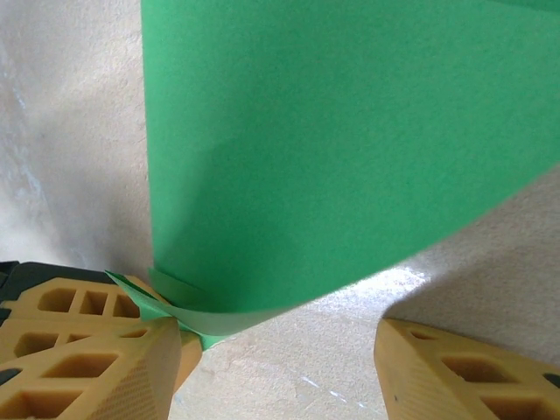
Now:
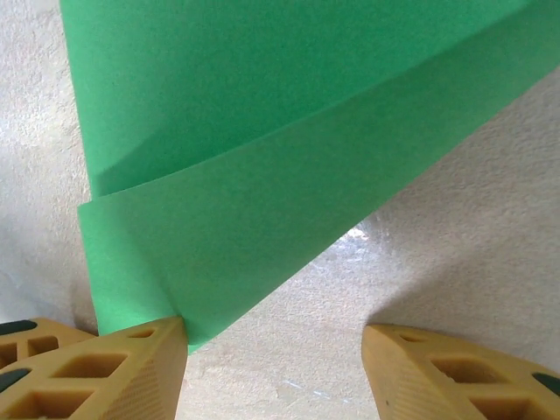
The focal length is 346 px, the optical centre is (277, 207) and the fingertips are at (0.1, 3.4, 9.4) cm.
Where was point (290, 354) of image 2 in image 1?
[308, 347]
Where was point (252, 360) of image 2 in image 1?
[274, 352]
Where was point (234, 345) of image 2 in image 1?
[259, 334]
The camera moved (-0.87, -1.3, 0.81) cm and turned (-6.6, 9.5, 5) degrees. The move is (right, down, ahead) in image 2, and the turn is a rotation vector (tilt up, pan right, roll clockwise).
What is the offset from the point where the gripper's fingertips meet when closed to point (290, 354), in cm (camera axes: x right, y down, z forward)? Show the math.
Same point in image 1: (308, 347)
Lens distortion: small
Without the rotation = (308, 347) rotated by (6.6, -9.5, -5) degrees = (260, 301)
Disparity in y = 301 - 354 = -53 px
Pixels from centre = 301 - 207 = 94 px
Depth = (focal length × move down - pixels from centre × move ahead) / disparity = (346 × (-1.3) - 94 × 0.81) / (-53) = (-449.8 - 76.14) / (-53) = -525.94 / (-53) = 9.9 cm
Right of the camera = (x - centre x) × depth / focal length = (290 - 277) × 9.9 / 346 = 0.4 cm
Down from the camera = (y - centre y) × depth / focal length = (354 - 207) × 9.9 / 346 = 4.2 cm
From the fingertips = (right, down, depth) - fingertips = (0.4, 4.2, 9.9) - (0.1, 3.4, 9.4) = (0.3, 0.8, 0.5) cm
Between the fingers? maybe
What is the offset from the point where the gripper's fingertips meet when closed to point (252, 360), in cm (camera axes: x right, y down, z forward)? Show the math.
Same point in image 1: (274, 352)
Lens distortion: small
Without the rotation = (274, 352) rotated by (6.6, -9.5, -5) degrees = (228, 311)
Disparity in y = 311 - 360 = -49 px
Pixels from centre = 311 - 207 = 104 px
Depth = (focal length × move down - pixels from centre × move ahead) / disparity = (346 × (-1.3) - 104 × 0.81) / (-49) = (-449.8 - 84.24) / (-49) = -534.04 / (-49) = 10.9 cm
Right of the camera = (x - centre x) × depth / focal length = (252 - 277) × 10.9 / 346 = -0.8 cm
Down from the camera = (y - centre y) × depth / focal length = (360 - 207) × 10.9 / 346 = 4.8 cm
From the fingertips = (right, down, depth) - fingertips = (-0.8, 4.8, 10.9) - (0.1, 3.4, 9.4) = (-0.9, 1.4, 1.5) cm
Between the fingers? no
